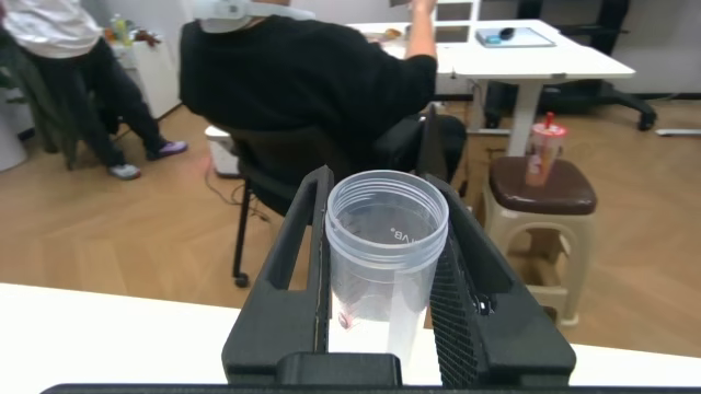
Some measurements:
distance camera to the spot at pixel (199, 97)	0.856m
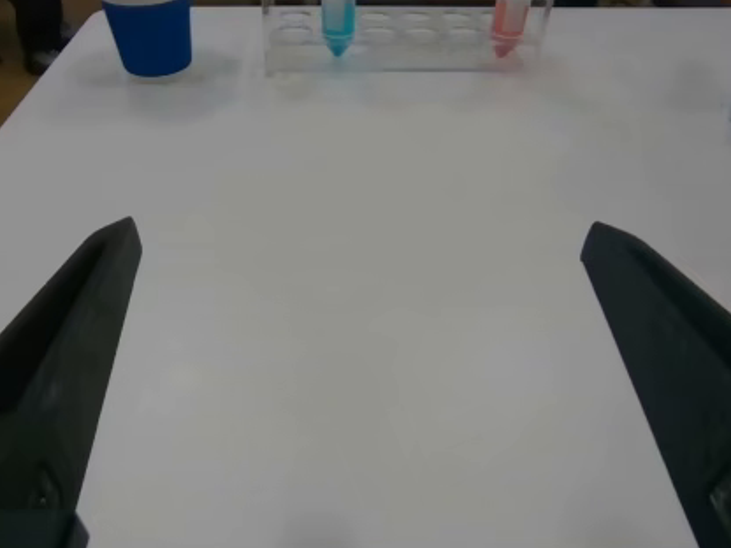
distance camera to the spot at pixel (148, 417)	0.242m
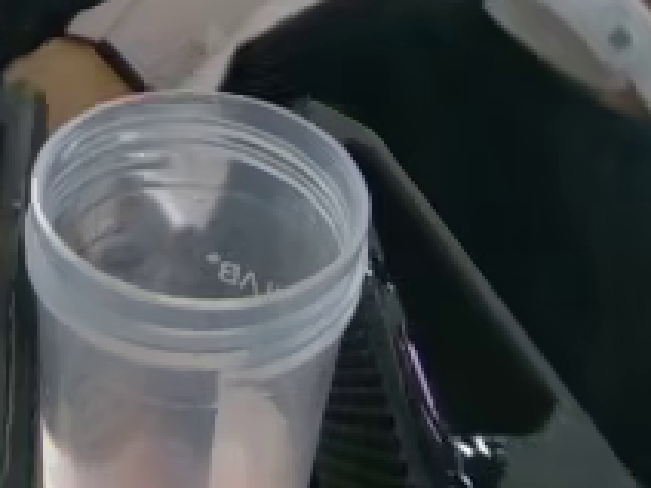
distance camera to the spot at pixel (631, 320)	0.708m
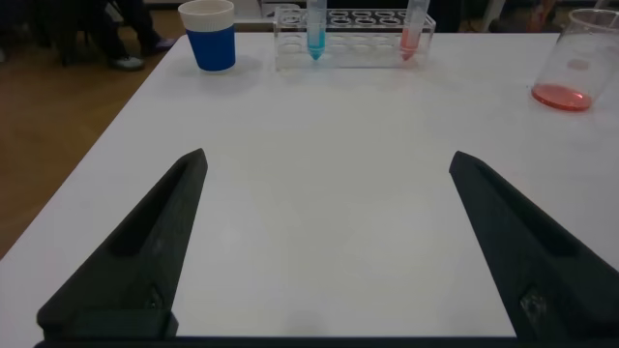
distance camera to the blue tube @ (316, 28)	0.453m
